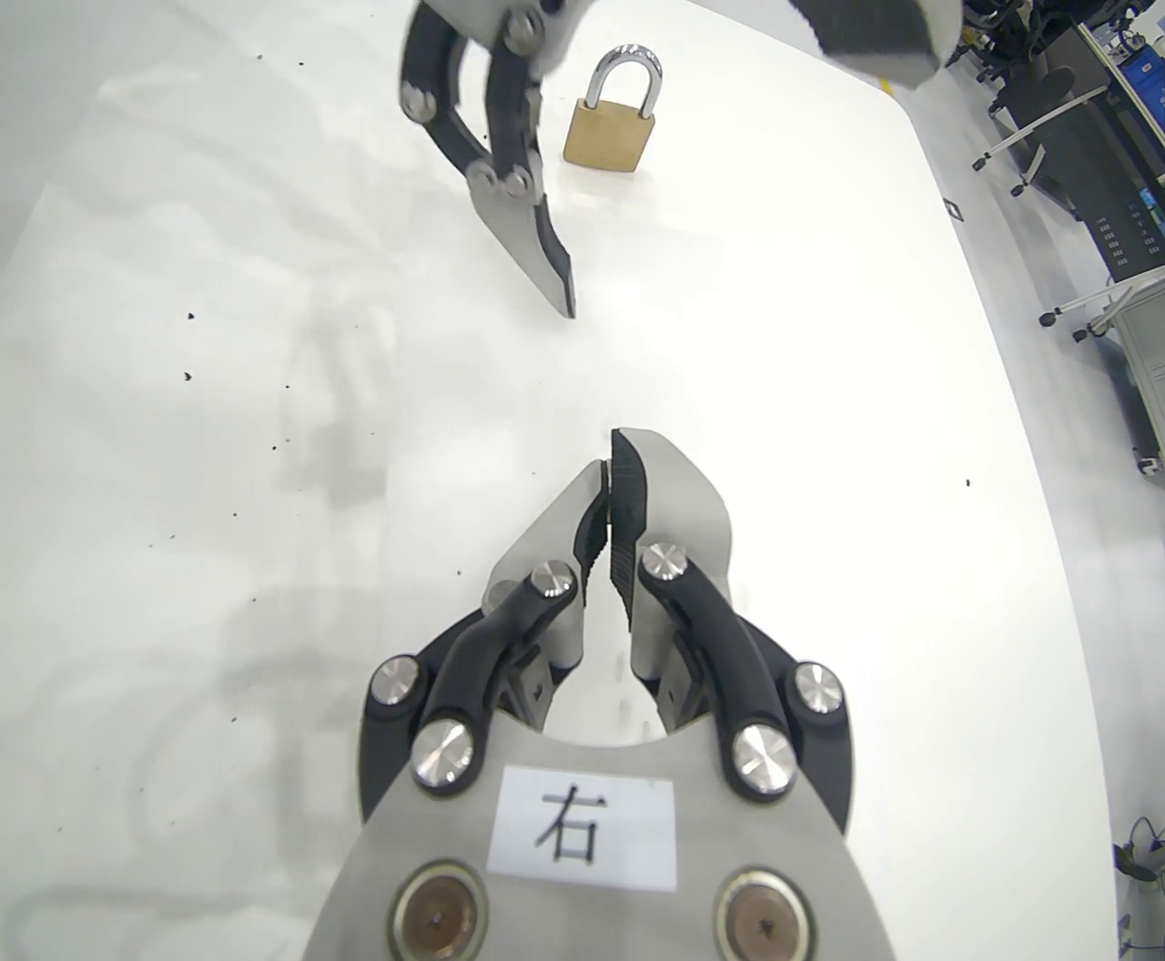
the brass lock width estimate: 4.1 cm
